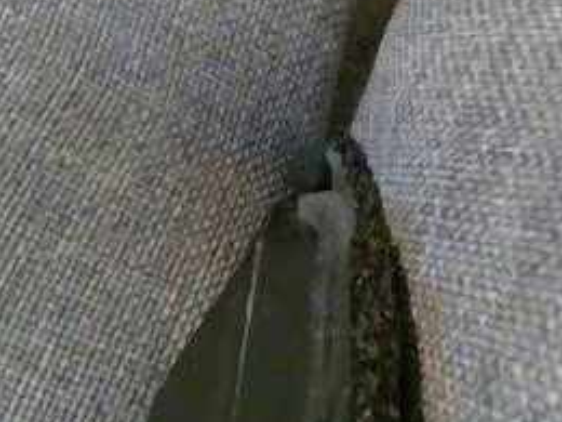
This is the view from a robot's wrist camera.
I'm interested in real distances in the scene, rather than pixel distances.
- straight-line distance pixel (515, 366) to pixel (5, 256): 51mm
- farther of pixel (515, 366) and pixel (156, 275): Pixel (156, 275)
- nearer to lens (pixel (52, 163) / pixel (489, 215)): Pixel (489, 215)
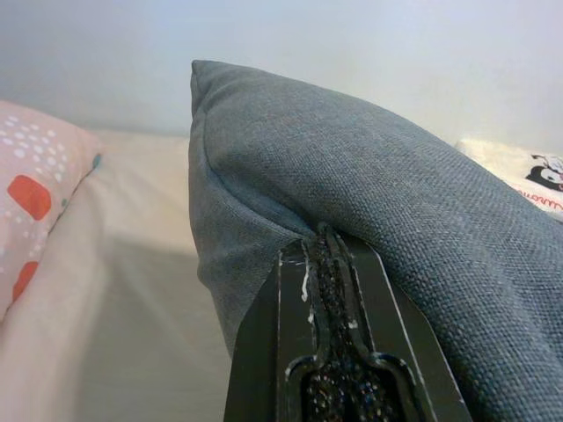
- straight-line distance pixel (470, 80) to pixel (225, 128): 911mm
- farther of pixel (95, 374) and pixel (162, 207): Pixel (162, 207)
- nearer to lens (pixel (225, 128) / pixel (62, 149)): Pixel (225, 128)
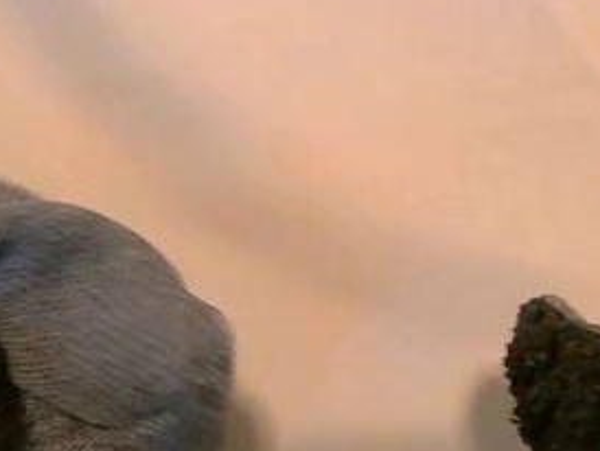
- straight-line distance pixel (320, 31) to pixel (12, 31): 63mm
- nearer to lens (pixel (539, 357) / pixel (263, 3)): Pixel (539, 357)
